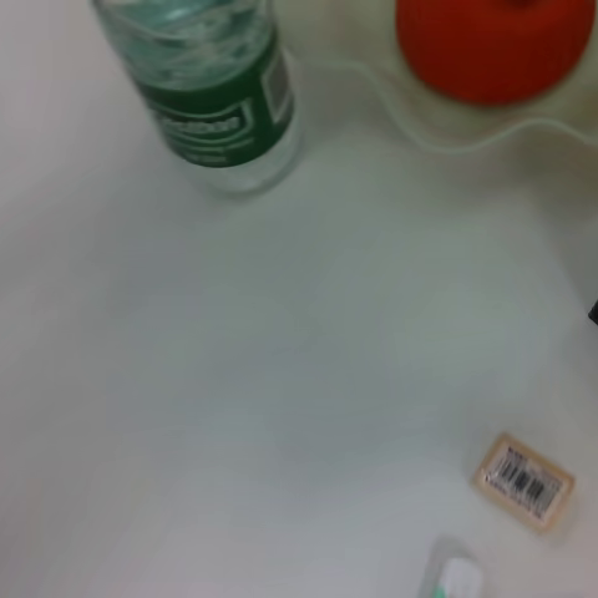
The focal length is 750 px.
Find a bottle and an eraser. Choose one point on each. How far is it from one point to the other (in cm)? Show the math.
Bottle: pixel (214, 101), depth ≈ 26.8 cm
Eraser: pixel (522, 479), depth ≈ 28.3 cm
Gap in the image plane ≈ 17.7 cm
Depth gap = 28.3 − 26.8 = 1.5 cm
Straight-line distance = √(gap in the image plane² + depth gap²) = √(17.7² + 1.5²) = 17.8 cm
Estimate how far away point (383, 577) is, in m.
0.276
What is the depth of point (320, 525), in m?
0.284
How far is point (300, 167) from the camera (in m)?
0.340
